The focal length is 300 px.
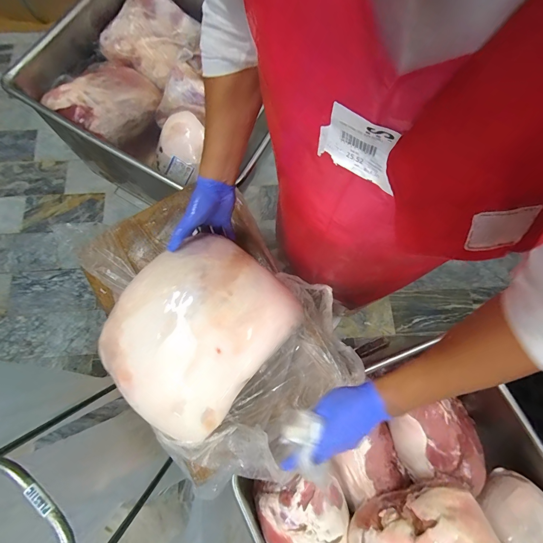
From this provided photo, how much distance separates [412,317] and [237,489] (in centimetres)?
110.2

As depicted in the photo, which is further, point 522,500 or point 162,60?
point 162,60

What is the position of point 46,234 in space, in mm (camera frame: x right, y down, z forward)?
(-1102, -183, 1449)

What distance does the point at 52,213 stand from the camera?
1.458 metres

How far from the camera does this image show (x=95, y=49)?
0.978 m

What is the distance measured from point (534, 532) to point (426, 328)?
2.805 feet

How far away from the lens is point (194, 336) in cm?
46.0

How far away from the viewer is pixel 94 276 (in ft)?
2.116

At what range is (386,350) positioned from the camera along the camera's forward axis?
941 millimetres

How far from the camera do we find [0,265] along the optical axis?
4.573ft

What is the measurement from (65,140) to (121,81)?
0.519m

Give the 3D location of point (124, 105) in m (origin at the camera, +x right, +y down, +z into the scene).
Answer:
(-0.474, -0.535, 0.953)

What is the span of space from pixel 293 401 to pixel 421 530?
0.305 metres

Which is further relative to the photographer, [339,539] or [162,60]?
[162,60]

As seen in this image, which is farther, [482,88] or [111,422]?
[111,422]

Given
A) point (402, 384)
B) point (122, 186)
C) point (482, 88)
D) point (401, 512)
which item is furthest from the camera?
point (122, 186)

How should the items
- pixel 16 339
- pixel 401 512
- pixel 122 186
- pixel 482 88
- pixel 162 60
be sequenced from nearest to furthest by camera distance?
pixel 482 88 < pixel 401 512 < pixel 162 60 < pixel 122 186 < pixel 16 339

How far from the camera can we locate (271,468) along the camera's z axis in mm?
540

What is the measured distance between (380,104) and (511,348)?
30.0cm

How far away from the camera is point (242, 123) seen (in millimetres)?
468

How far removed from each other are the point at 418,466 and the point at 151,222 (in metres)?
0.835

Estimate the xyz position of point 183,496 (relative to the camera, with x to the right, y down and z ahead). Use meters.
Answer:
(-0.340, 0.872, 1.147)

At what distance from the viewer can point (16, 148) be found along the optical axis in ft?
5.104
